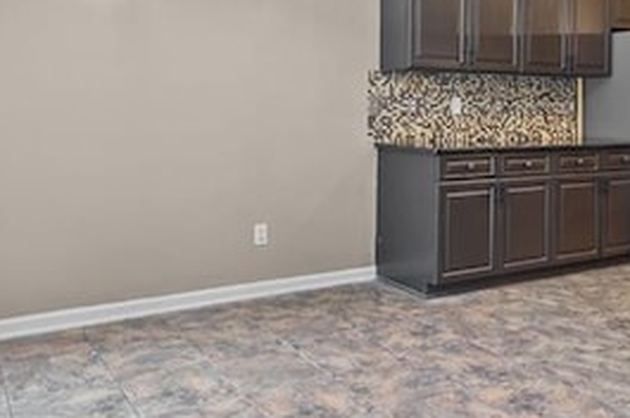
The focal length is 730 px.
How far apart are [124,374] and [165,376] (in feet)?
0.59

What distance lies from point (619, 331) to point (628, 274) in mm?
1337

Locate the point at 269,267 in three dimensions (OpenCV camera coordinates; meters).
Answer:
(-0.26, 0.32, 4.50)

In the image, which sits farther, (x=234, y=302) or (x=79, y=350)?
(x=234, y=302)

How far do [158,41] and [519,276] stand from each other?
8.86 feet

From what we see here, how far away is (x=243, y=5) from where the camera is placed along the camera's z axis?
4165 mm

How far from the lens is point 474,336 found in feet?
12.3

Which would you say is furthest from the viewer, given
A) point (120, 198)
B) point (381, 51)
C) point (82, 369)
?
point (381, 51)

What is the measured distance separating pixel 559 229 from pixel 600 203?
0.43 m

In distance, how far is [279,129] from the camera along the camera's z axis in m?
4.41

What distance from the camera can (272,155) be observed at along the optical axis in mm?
4409

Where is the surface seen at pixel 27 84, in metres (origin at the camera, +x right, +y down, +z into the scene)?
(-1.43, -0.64, 3.66)

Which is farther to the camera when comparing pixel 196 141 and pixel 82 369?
pixel 196 141

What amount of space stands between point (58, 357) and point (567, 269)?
128 inches

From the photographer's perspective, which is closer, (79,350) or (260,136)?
(79,350)

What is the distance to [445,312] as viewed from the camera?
4167 millimetres

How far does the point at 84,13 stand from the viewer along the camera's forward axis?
3729 mm

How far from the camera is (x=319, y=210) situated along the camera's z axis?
4.63m

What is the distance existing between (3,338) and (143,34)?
166 centimetres

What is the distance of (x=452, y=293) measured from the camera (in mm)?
4507

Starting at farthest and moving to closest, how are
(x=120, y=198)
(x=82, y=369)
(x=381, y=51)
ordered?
(x=381, y=51) → (x=120, y=198) → (x=82, y=369)

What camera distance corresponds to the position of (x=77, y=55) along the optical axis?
375 centimetres

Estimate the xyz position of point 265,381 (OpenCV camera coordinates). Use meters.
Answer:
(-0.20, 0.70, 3.23)
